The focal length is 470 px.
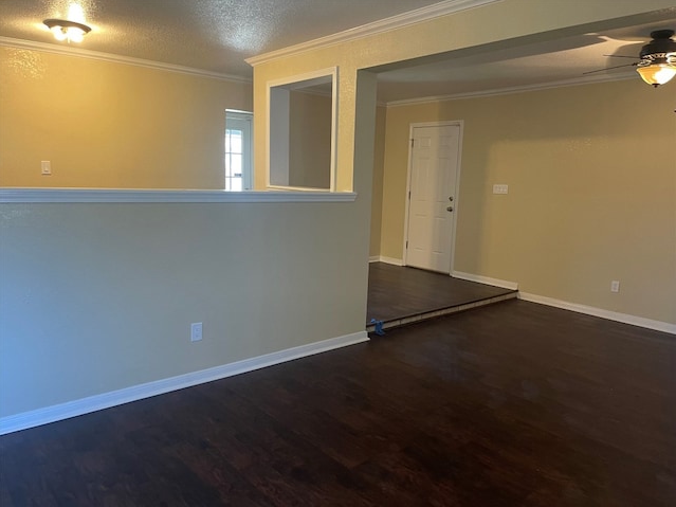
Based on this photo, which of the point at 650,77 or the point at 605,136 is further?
the point at 605,136

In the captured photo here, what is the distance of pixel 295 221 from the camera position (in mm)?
3494

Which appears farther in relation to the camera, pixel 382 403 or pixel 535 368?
pixel 535 368

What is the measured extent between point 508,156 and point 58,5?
466cm

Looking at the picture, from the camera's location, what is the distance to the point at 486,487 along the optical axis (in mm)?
2164

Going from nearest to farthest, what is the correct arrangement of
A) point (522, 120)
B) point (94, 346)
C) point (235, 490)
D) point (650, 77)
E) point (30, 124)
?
point (235, 490), point (94, 346), point (650, 77), point (30, 124), point (522, 120)

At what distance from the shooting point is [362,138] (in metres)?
3.74

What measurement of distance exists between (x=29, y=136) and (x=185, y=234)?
7.95 feet

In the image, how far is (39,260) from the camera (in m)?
2.50

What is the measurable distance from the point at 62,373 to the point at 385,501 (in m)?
1.89

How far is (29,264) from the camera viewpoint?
8.13 feet

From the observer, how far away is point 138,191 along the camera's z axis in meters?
2.74

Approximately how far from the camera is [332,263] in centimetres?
376

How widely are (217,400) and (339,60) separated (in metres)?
2.69

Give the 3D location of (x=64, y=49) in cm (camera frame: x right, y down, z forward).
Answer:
(-250, -186, 428)

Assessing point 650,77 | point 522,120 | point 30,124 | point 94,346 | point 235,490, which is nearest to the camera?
point 235,490

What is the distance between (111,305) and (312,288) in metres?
1.45

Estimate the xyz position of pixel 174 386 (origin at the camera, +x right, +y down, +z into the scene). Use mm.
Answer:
(-1054, 857, 3027)

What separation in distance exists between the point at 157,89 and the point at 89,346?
3.13m

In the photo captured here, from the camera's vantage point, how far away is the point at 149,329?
9.56 feet

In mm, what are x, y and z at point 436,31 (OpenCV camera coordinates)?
(642, -1451, 3073)

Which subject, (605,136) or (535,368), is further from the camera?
(605,136)

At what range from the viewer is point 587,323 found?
471 centimetres
